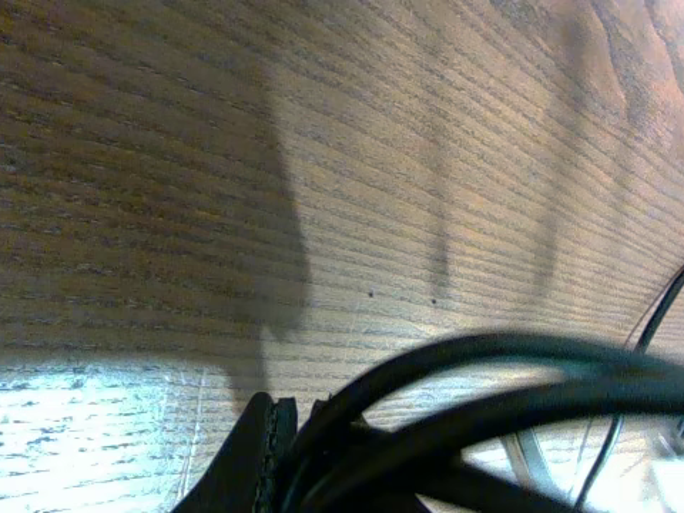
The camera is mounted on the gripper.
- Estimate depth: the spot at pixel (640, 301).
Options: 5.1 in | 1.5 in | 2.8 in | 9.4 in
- 9.4 in
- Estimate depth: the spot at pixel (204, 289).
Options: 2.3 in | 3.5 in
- 3.5 in
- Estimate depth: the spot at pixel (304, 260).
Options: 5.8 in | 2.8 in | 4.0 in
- 4.0 in
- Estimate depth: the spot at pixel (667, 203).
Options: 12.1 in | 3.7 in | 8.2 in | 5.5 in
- 8.2 in
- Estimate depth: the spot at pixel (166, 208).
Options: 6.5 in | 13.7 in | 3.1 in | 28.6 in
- 3.1 in
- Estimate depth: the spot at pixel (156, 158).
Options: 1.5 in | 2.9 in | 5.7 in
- 2.9 in
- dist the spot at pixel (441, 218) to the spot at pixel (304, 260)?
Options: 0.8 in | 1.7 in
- 1.7 in
